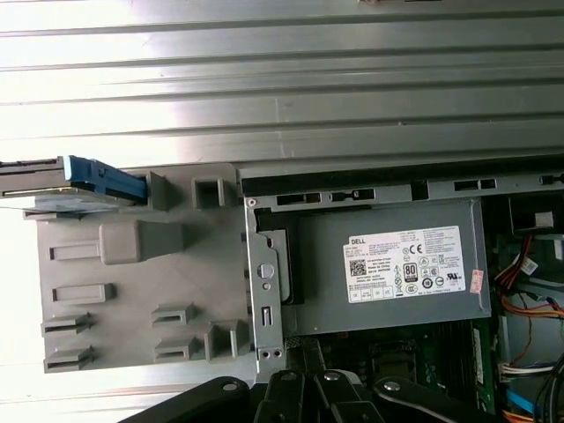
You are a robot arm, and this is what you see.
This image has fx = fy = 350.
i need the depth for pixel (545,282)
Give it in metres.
Roughly 0.333 metres
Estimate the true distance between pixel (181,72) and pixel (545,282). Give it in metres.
Roughly 0.432 metres
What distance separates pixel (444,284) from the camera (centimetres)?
Roughly 22.5 centimetres
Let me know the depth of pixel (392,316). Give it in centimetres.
Roughly 22.4 centimetres
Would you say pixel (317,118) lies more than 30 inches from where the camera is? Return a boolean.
False
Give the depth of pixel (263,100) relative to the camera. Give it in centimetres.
Roughly 38.6 centimetres
